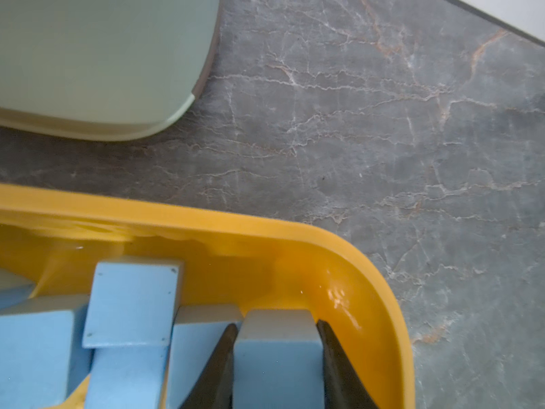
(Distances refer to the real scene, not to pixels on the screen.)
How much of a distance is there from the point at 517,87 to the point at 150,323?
14.02 inches

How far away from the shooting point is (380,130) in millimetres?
172

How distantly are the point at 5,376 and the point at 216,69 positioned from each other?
15.7 cm

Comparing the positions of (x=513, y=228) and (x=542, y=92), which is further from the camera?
(x=542, y=92)

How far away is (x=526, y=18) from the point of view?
24.5cm

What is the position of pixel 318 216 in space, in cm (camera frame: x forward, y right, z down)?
(15.1, 3.1, 0.7)

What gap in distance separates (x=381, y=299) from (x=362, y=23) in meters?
0.195

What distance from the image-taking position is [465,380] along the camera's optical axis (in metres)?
0.168

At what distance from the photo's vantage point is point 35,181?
111 millimetres

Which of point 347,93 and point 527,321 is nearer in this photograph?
point 347,93

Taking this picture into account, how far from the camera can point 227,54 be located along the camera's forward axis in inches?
5.75

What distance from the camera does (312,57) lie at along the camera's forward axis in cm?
16.3

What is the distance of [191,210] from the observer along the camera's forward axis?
0.221 ft

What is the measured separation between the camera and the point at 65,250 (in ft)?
0.355

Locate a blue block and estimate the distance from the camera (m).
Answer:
(276, 364), 0.075 m

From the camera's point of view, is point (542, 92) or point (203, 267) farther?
point (542, 92)

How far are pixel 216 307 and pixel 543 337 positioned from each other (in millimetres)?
280

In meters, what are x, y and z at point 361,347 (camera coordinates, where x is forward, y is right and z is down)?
(0.096, 0.038, 0.056)
